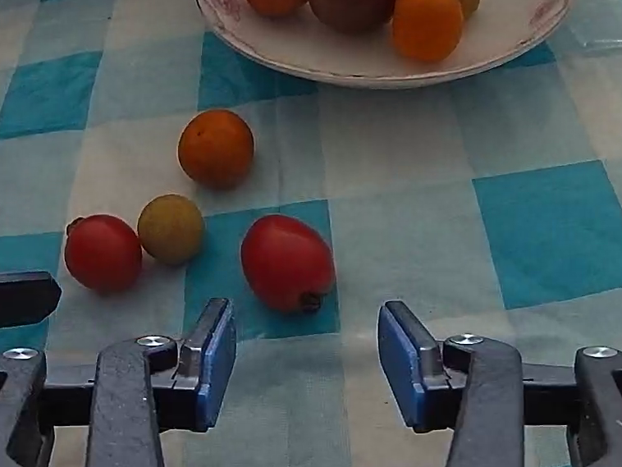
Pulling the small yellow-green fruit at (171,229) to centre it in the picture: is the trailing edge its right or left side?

left

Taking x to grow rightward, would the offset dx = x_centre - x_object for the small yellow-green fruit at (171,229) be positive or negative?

positive

